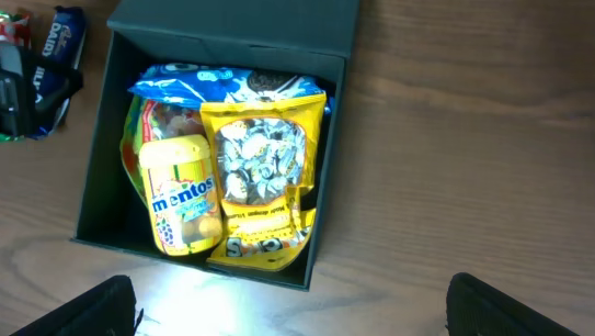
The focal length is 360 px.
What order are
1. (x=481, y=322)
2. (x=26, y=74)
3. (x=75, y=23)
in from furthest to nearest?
(x=75, y=23), (x=26, y=74), (x=481, y=322)

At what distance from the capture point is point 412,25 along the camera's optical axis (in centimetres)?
35.0

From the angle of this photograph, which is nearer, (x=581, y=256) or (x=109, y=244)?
(x=109, y=244)

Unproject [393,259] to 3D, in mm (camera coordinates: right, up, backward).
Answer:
(91, -87, -339)

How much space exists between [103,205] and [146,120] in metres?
0.086

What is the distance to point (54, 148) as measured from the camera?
37.2cm

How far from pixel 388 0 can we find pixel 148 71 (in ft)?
0.789

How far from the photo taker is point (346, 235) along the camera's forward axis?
0.344 metres

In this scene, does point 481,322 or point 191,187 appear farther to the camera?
point 191,187

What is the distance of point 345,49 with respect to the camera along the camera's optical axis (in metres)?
0.273

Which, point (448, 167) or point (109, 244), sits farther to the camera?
point (448, 167)

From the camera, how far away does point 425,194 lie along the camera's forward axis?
340 mm

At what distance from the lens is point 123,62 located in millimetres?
306

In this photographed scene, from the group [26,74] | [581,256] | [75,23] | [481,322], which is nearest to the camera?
[481,322]

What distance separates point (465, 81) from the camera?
0.343m

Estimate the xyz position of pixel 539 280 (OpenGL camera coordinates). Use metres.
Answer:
(0.221, -0.103, -0.328)

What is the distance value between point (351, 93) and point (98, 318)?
310 mm

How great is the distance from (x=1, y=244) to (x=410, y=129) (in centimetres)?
44.7

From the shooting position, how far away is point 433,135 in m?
0.343

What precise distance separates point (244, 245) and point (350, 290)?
0.113 meters

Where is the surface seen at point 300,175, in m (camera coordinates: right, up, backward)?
(0.002, -0.006, -0.296)

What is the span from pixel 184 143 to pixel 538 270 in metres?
0.333

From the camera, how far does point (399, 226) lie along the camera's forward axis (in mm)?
340
